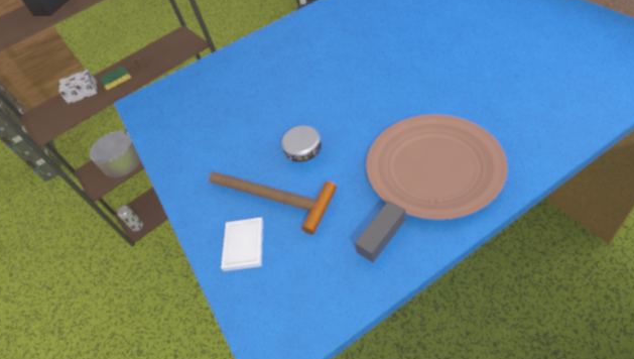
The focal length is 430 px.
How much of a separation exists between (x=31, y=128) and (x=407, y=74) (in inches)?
50.63

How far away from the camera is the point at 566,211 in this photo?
1.608m

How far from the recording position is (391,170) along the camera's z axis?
858mm

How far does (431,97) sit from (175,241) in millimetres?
1330

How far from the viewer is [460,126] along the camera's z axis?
887 millimetres

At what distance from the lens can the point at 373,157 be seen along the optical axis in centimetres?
87.4

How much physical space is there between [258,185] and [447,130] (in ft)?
1.346

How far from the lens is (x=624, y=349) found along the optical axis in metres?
1.319

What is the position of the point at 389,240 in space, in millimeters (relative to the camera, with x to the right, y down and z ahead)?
(129, 108, 766)

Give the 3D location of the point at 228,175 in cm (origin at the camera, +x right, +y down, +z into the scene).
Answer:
(-18.9, -0.8, 90.7)

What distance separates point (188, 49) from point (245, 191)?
0.948 m

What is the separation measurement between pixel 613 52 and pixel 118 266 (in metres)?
1.877

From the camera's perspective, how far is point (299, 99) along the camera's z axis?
3.456ft

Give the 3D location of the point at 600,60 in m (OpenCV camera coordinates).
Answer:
(0.642, -0.271, 0.953)

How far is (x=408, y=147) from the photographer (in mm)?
890

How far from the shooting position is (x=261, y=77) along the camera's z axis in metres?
1.138

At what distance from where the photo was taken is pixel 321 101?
1035 millimetres

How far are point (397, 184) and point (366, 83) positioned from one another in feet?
1.073
